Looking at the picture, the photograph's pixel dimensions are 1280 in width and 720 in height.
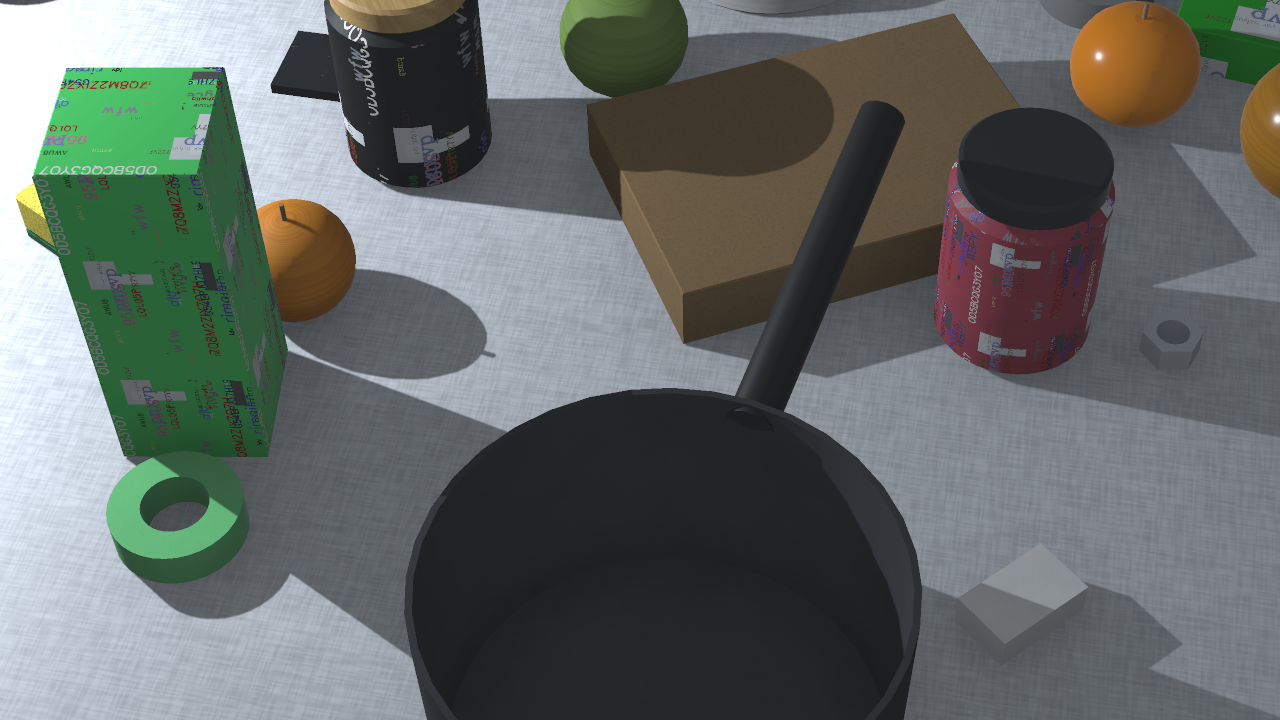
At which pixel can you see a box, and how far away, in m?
[770,160], 1.083 m

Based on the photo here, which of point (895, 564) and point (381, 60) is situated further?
point (381, 60)

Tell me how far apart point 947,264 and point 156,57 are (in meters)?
0.49

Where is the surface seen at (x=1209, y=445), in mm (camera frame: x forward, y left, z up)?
(997, -271, -41)

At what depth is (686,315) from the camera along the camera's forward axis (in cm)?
103.3

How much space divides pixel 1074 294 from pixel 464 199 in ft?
1.09

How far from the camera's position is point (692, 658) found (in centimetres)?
91.9

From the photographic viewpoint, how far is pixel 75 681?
36.39 inches

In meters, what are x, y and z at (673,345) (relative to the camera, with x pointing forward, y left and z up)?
(1.048, -0.017, 0.007)

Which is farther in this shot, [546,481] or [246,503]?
[246,503]

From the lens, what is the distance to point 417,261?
1.09 m

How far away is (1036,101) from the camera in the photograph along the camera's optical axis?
1163mm

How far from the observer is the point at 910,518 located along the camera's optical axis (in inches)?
38.28

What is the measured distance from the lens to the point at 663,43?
1132 mm

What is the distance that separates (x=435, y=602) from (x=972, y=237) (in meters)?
0.31

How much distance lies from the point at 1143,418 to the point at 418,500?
34.9cm

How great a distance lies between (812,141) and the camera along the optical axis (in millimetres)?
1092

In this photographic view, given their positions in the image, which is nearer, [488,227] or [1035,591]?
[1035,591]
